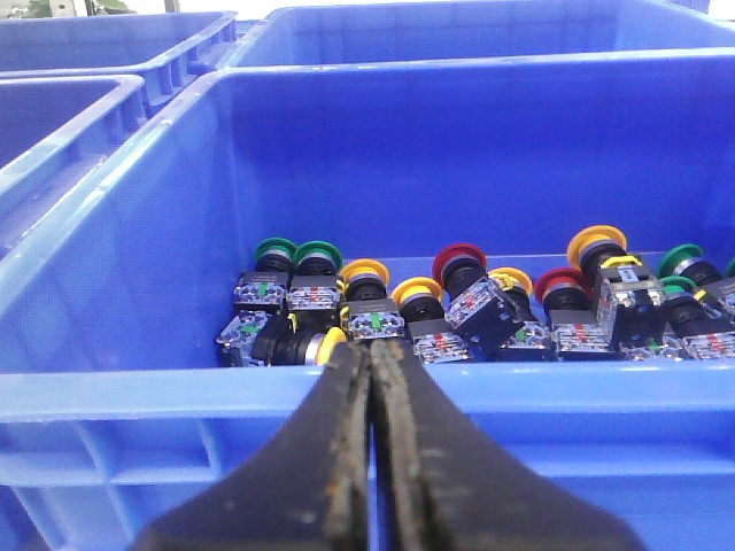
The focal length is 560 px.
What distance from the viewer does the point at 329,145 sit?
41.9 centimetres

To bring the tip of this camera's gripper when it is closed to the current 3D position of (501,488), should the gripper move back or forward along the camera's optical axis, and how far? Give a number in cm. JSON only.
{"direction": "back", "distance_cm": 5.3}

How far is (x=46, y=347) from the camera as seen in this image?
187 mm

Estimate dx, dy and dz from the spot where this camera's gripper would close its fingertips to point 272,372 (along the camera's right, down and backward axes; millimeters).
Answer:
(-23, -4, -23)

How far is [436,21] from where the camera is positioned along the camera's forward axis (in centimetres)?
66.7

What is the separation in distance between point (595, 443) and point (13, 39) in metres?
0.743

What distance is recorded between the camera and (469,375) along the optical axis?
136 millimetres

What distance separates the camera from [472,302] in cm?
34.6

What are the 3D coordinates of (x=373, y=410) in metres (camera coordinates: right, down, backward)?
(0.001, 0.030, -0.107)

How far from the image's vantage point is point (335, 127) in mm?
412

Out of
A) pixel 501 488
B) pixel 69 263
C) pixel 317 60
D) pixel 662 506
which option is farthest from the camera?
pixel 317 60

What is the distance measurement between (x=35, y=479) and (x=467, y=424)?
12.4 cm

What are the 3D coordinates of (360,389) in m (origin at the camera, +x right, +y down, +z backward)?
(-0.001, 0.022, -0.092)

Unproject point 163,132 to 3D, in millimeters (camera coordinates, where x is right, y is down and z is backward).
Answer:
(-106, -62, -295)

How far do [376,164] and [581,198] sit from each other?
0.161 m

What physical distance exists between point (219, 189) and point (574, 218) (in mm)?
271

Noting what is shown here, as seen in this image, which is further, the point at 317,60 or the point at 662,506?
the point at 317,60

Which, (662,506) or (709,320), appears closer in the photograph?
(662,506)

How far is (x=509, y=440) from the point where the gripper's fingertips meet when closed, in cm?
4.8

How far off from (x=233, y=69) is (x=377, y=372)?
1.147 feet

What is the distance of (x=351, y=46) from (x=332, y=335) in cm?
44.6

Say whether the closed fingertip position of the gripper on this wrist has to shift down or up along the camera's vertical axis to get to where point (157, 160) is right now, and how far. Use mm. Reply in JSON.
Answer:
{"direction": "up", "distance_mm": 79}

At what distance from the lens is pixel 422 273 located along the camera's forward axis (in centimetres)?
45.3

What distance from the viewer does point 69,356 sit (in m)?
0.201

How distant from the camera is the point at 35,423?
0.140m

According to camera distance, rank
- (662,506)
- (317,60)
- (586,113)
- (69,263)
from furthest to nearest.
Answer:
(317,60) → (586,113) → (69,263) → (662,506)

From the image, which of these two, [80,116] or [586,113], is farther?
[586,113]
